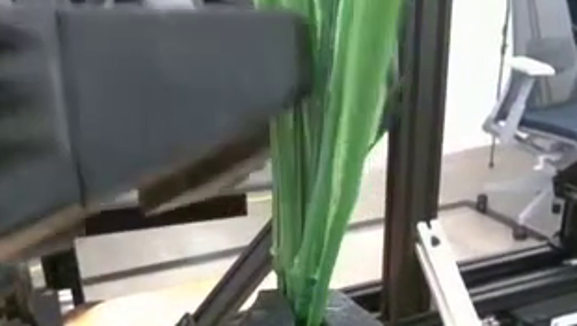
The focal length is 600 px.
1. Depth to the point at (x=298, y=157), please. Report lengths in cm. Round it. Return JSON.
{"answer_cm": 9}
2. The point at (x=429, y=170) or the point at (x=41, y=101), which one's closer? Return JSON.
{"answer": "point at (x=41, y=101)"}
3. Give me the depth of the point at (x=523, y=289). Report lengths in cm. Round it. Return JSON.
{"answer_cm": 60}
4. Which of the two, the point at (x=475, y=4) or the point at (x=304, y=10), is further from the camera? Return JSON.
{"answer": "point at (x=475, y=4)"}
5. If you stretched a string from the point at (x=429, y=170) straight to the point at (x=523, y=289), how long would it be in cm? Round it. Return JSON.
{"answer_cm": 19}
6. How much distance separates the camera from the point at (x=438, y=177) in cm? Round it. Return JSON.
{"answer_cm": 52}
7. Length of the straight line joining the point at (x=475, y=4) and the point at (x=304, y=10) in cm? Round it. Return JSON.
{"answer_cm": 337}
